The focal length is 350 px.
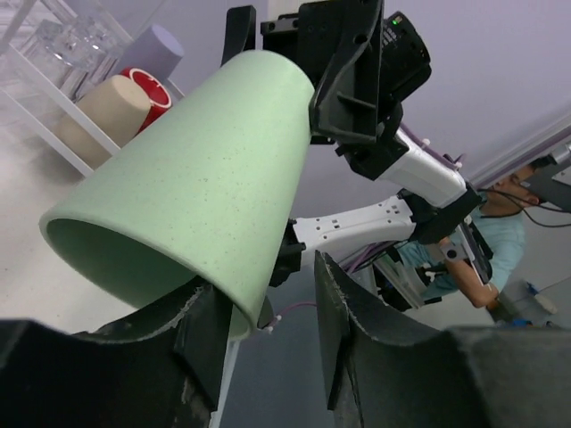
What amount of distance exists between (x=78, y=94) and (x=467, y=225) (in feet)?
2.061

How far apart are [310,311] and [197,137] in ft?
2.281

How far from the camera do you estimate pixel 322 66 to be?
0.805ft

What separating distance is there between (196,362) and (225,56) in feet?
0.735

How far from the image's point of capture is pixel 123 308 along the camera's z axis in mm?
420

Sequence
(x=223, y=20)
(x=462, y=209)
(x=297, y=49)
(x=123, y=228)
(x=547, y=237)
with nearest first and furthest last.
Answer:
1. (x=123, y=228)
2. (x=297, y=49)
3. (x=462, y=209)
4. (x=223, y=20)
5. (x=547, y=237)

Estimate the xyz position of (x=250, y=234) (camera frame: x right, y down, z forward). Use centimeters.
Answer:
(-1.5, 0.6, 12.6)

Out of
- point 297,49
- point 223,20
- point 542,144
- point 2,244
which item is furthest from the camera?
point 542,144

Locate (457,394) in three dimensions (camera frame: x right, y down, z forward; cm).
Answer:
(1.7, 1.8, 3.6)

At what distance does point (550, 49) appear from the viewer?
65.3cm

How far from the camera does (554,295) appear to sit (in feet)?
9.027

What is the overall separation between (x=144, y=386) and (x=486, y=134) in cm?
83.7

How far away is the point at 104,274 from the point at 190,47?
26.68 inches

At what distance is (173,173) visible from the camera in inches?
4.67

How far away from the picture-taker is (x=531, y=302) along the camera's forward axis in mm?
2791

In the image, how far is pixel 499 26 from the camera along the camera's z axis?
25.26 inches

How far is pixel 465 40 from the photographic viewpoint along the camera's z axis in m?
0.658

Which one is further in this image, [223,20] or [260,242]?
[223,20]

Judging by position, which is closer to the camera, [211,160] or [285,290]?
[211,160]

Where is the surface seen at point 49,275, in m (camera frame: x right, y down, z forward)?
(-0.261, 0.063, 0.372)

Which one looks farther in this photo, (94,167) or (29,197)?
(94,167)

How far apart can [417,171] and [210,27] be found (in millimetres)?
509

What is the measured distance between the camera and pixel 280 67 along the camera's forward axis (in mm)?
186
